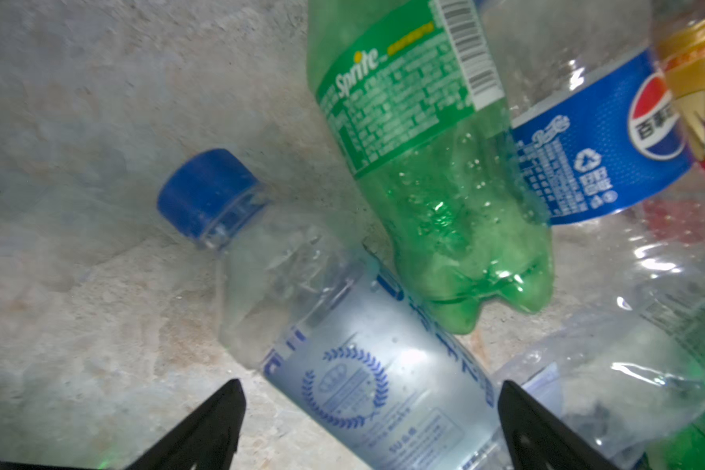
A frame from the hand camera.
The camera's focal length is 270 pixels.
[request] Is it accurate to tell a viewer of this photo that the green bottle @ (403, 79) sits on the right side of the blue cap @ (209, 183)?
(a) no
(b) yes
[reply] b
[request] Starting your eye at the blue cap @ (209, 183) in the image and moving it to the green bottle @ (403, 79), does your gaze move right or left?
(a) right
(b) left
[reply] a
